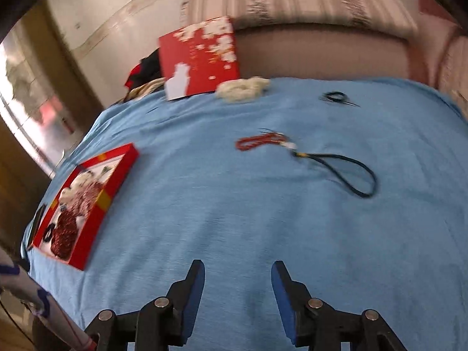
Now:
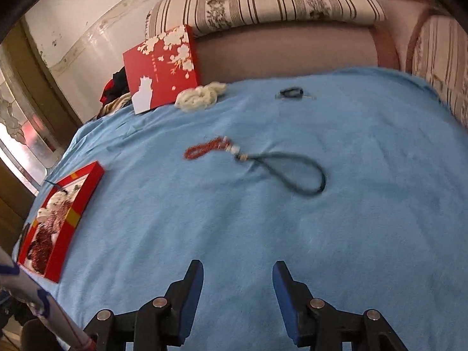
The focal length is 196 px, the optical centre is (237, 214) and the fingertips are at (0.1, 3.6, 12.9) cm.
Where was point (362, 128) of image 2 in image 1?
[401, 139]
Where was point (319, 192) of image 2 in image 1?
[372, 196]
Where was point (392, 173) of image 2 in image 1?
[428, 184]
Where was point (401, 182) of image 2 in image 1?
[436, 194]
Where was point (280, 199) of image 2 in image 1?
[340, 199]
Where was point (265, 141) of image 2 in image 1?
[317, 141]
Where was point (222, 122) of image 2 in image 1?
[272, 117]
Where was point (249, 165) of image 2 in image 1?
[306, 162]
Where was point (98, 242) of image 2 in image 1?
[136, 230]
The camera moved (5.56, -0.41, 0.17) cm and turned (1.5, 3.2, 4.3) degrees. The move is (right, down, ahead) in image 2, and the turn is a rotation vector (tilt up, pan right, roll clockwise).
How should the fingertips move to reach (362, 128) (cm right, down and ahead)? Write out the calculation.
Match in image 1: (401, 139)
Lens distortion: too large to triangulate
Depth ≈ 22.8 cm
Right of the camera ≈ 18.6 cm
Down from the camera ≈ -12.8 cm
From the fingertips = (right, down, depth) - fingertips = (18.6, -12.8, 22.8) - (0.1, 3.6, 12.9) = (18.5, -16.4, 9.9) cm
Between the fingers? no
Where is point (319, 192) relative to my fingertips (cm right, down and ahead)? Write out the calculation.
Match in image 1: (372, 196)
Lens distortion: too large to triangulate
Depth ≈ 19.4 cm
Right of the camera ≈ 8.8 cm
Down from the camera ≈ -2.3 cm
From the fingertips = (right, down, depth) - fingertips = (8.8, -2.3, 19.4) - (0.1, 3.6, 12.9) = (8.7, -5.9, 6.5) cm
Between the fingers? no
